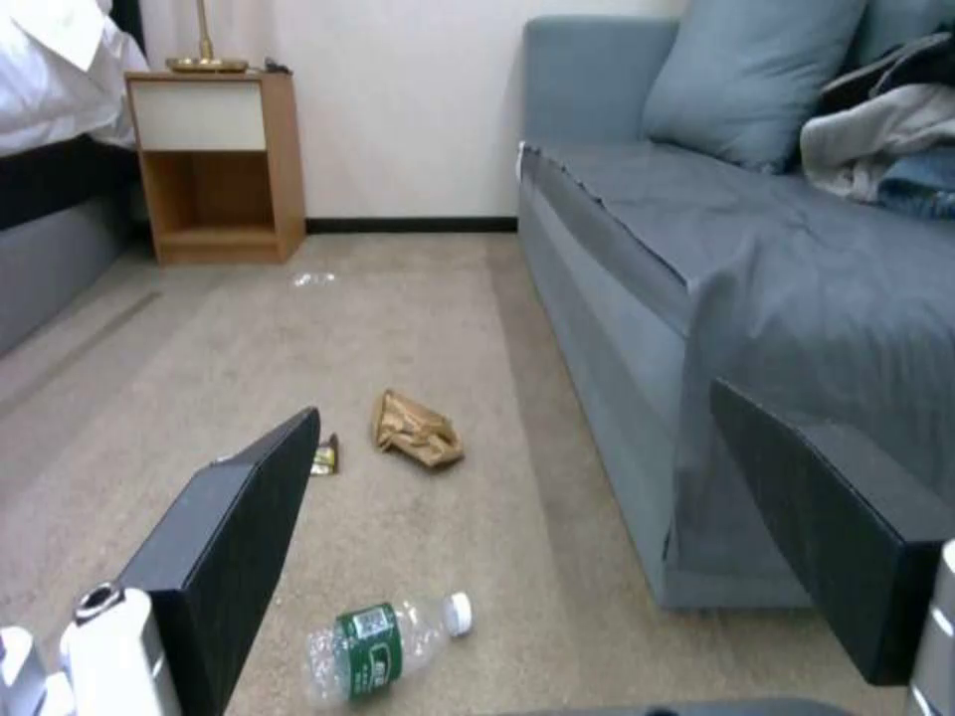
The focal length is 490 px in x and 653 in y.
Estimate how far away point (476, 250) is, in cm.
173.0
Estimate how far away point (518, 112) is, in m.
1.80
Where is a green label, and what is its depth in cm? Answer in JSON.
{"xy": [373, 634], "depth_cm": 47.3}
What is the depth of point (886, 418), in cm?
43.6
